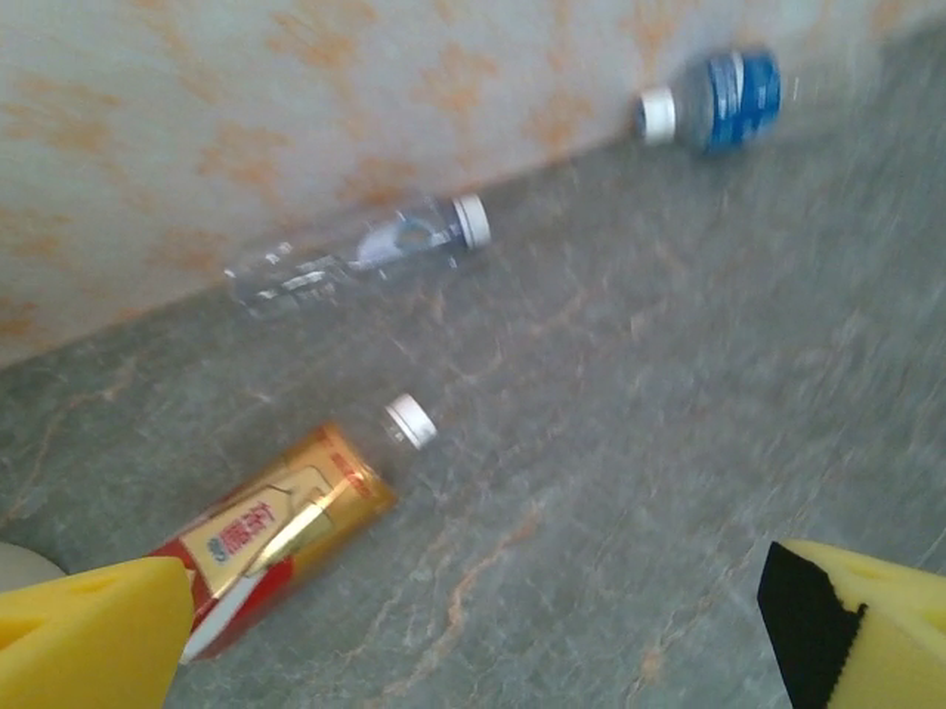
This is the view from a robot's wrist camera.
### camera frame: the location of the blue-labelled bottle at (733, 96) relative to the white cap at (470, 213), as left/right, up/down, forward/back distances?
right 181 mm, up 81 mm and forward 0 mm

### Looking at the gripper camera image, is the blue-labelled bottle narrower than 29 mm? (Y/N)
N

